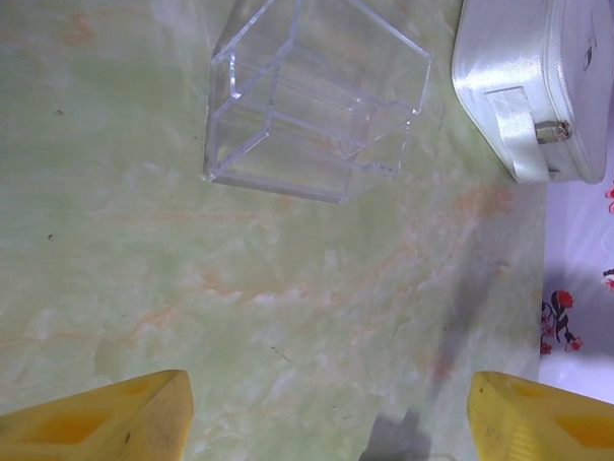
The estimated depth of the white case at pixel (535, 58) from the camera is 13.0 inches.
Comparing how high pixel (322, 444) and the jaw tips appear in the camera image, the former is lower.
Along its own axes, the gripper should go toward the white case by 6.7 inches right and 1.8 inches up.
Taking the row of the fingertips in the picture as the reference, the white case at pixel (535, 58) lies above it.
